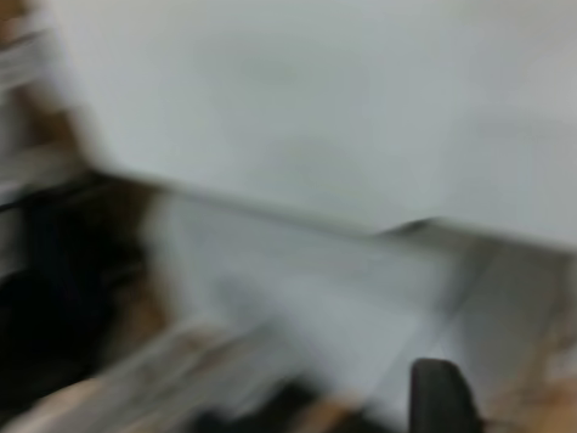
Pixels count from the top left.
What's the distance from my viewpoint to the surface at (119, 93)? 72.3 cm, roughly.
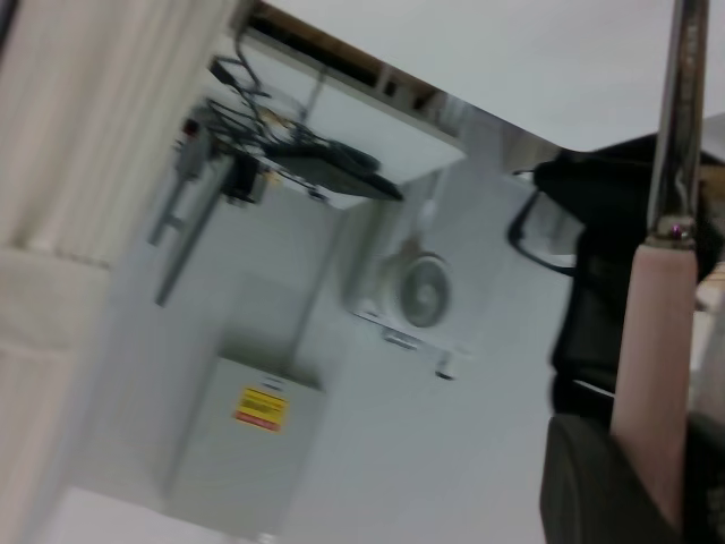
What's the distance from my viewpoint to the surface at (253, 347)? 331.3 cm, roughly.
